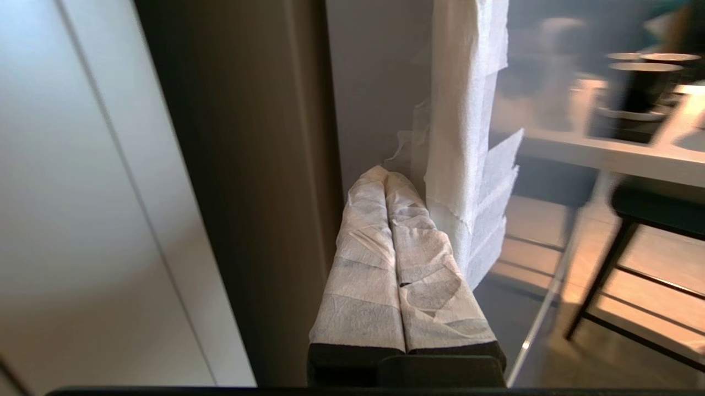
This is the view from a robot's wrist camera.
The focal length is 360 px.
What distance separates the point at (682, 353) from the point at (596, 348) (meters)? 0.27 m
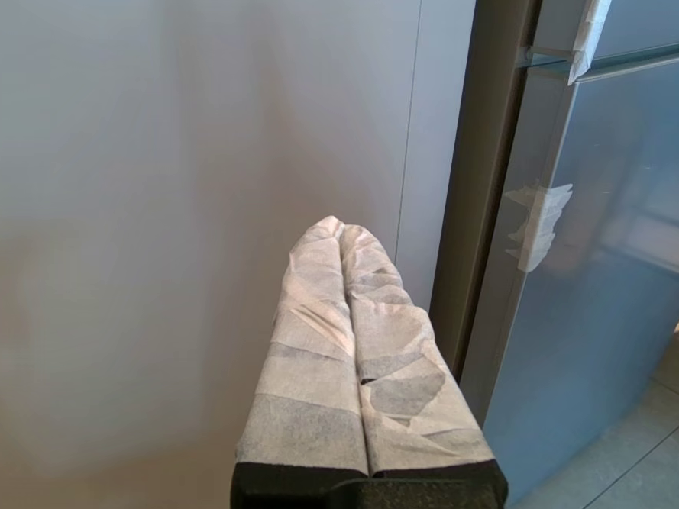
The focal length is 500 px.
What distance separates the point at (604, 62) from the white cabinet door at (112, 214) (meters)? 0.43 m
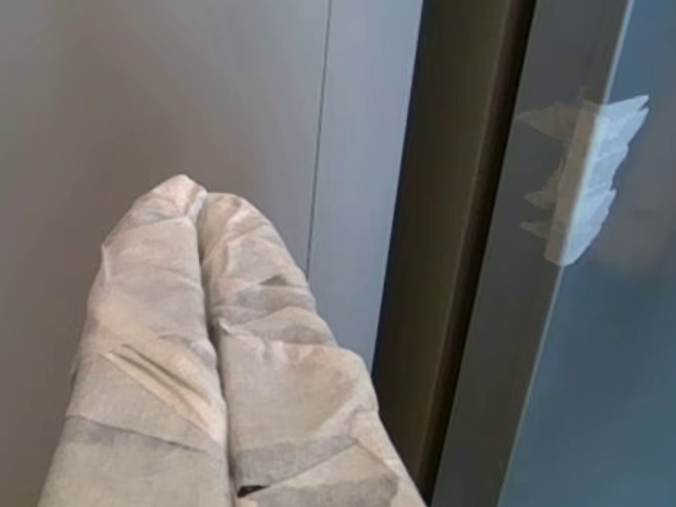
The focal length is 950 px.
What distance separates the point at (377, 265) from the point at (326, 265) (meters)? 0.05 m
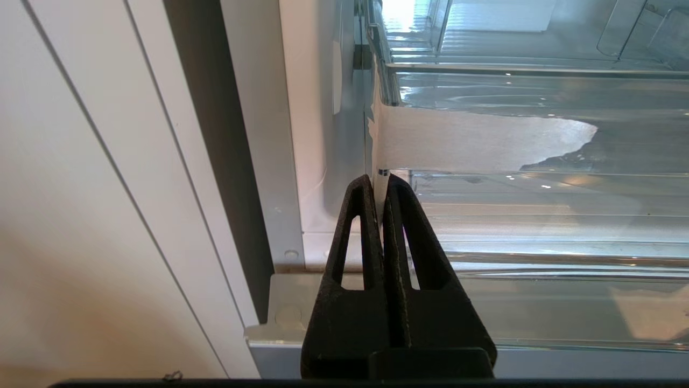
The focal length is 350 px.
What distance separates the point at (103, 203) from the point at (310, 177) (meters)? 0.19 m
